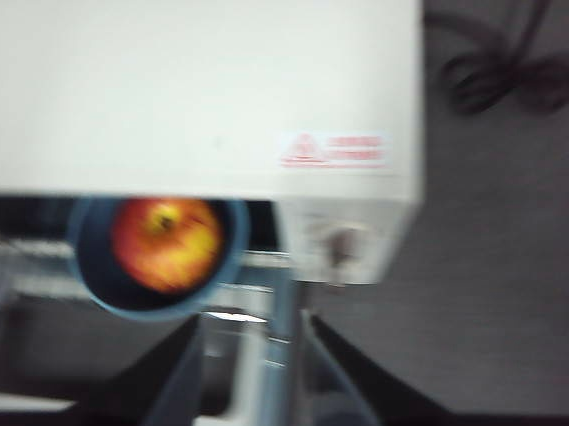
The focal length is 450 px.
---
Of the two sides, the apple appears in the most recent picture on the left.
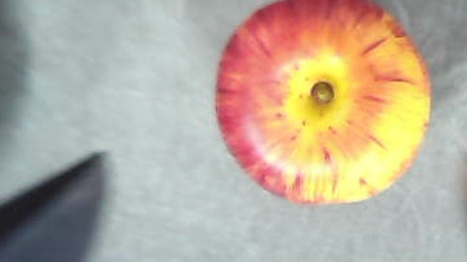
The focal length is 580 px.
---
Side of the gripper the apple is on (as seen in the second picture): right
